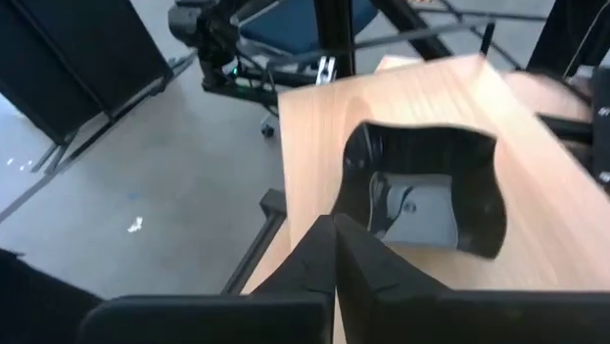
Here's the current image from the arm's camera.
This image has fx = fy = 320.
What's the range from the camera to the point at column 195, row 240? 137.1 centimeters
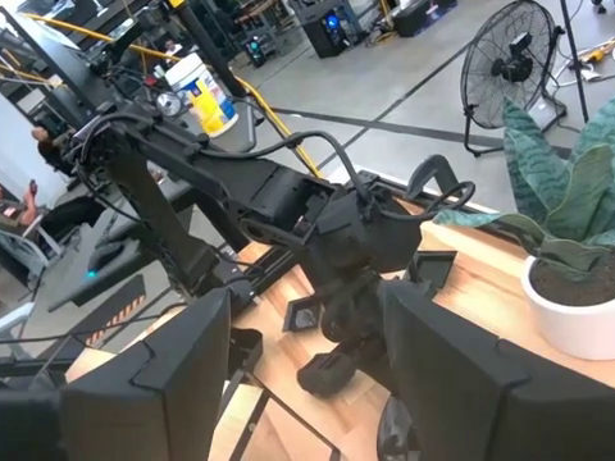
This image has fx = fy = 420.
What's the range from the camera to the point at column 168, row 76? 106.4 centimeters
